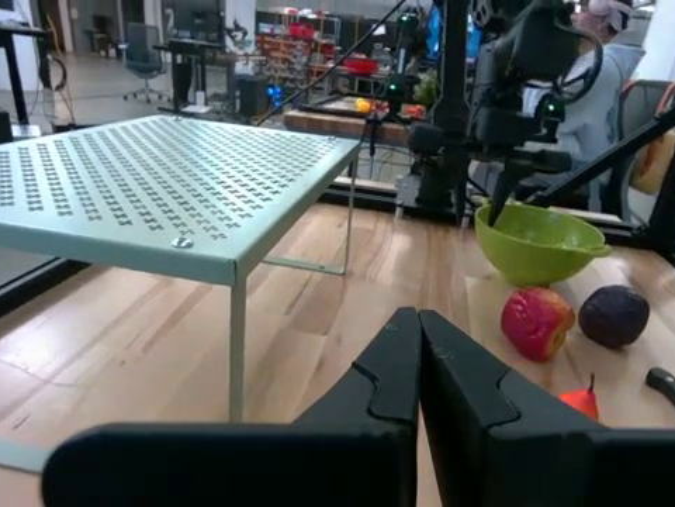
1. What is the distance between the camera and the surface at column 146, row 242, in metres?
0.205 metres.
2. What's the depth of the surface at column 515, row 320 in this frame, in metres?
0.402 metres.
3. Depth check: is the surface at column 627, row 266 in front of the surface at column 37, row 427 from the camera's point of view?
No.
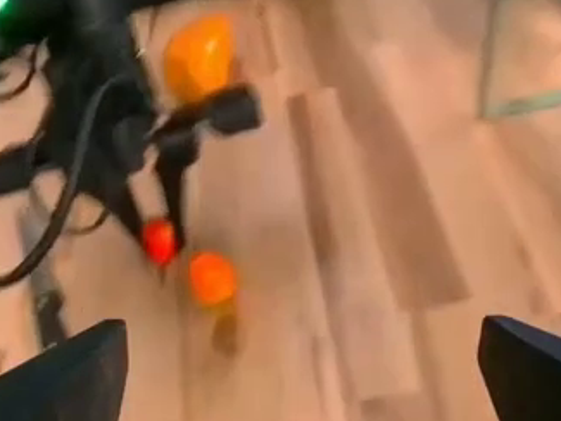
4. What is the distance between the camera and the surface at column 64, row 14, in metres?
0.308 metres.
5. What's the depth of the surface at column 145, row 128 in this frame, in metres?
0.315 metres.
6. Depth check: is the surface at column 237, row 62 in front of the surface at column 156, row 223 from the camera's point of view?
No.
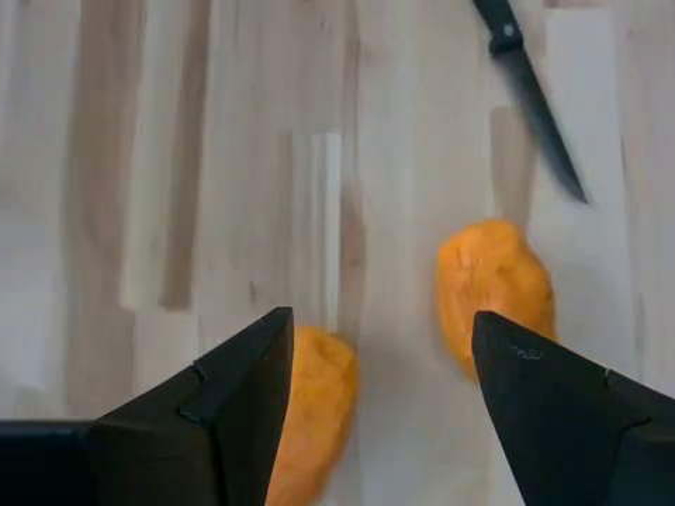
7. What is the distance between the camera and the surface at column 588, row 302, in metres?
0.272 metres.
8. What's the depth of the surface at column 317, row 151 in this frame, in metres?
0.288 metres.
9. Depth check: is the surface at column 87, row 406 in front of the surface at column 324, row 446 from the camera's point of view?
No.
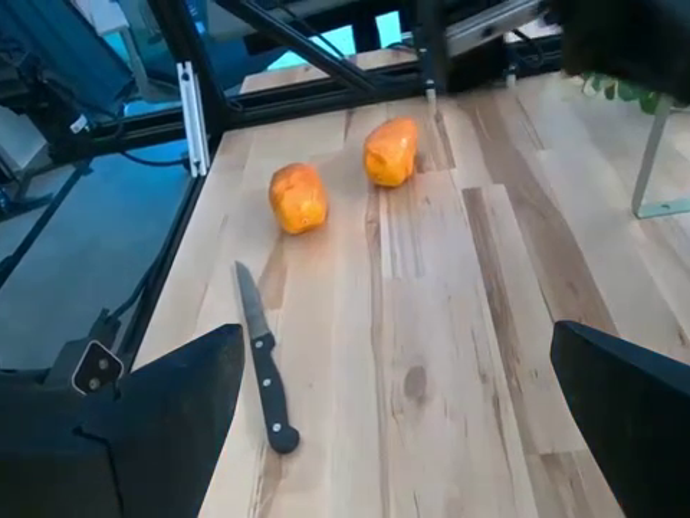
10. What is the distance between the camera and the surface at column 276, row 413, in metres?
0.343 metres.
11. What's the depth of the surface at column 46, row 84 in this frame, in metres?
0.677 metres.
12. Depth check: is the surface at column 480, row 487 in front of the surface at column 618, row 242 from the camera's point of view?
Yes.
